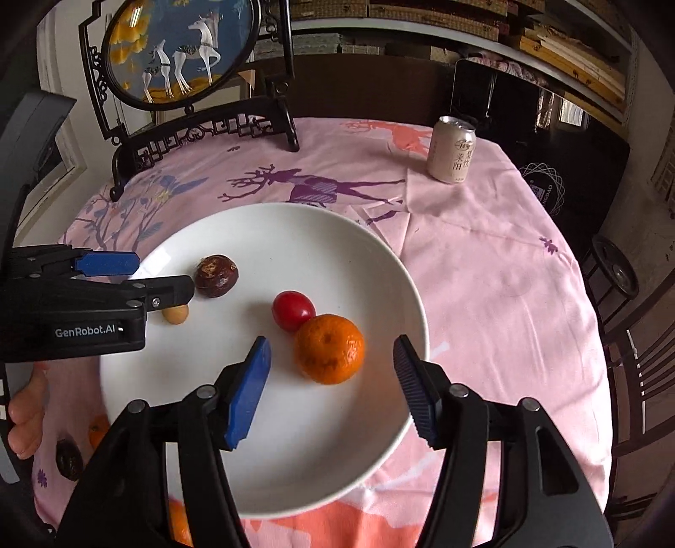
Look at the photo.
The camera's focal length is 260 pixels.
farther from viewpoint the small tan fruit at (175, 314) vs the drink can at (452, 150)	the drink can
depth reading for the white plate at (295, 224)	23.7 cm
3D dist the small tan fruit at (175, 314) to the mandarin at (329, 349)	12.8 cm
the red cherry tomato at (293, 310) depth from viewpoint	17.2 cm
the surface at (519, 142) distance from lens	168.1 cm
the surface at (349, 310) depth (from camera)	19.7 cm
